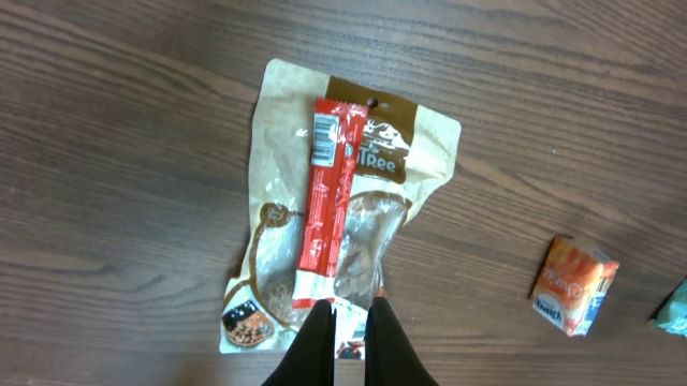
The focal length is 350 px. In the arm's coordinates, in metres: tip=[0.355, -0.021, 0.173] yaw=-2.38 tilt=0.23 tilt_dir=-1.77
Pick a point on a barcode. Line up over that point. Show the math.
Barcode: pixel (324, 136)
Going straight down, the gripper lands at: (300, 170)
Error right in the picture ~ 0.015 m
Error up in the picture ~ 0.026 m
Picture right, in the arm's axes = (cos(yaw), sin(yaw)) = (cos(-2.38), sin(-2.38)) = (-0.724, -0.690)
Picture up, in the arm's axes = (-sin(yaw), cos(yaw)) = (0.690, -0.724)
Move = error right * picture right + error up * picture up = 0.015 * (-0.724, -0.690) + 0.026 * (0.690, -0.724) = (0.007, -0.029) m
Target = tip + move = (0.355, -0.021) + (0.007, -0.029) = (0.362, -0.050) m
Length of the move = sqrt(0.007**2 + (-0.029)**2) = 0.030 m
Lined up already (within 0.02 m)? 0.030 >= 0.02, so no
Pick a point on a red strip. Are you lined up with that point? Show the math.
Red strip: pixel (327, 198)
Going straight down, the gripper lands at: (300, 170)
Error right in the picture ~ 0.017 m
Error up in the picture ~ -0.017 m
Picture right, in the arm's axes = (cos(yaw), sin(yaw)) = (cos(-2.38), sin(-2.38)) = (-0.724, -0.690)
Picture up, in the arm's axes = (-sin(yaw), cos(yaw)) = (0.690, -0.724)
Move = error right * picture right + error up * picture up = 0.017 * (-0.724, -0.690) + (-0.017) * (0.690, -0.724) = (-0.024, 0.001) m
Target = tip + move = (0.355, -0.021) + (-0.024, 0.001) = (0.331, -0.020) m
Length of the move = sqrt((-0.024)**2 + 0.001**2) = 0.024 m
Lined up (within 0.02 m)? 0.024 >= 0.02, so no
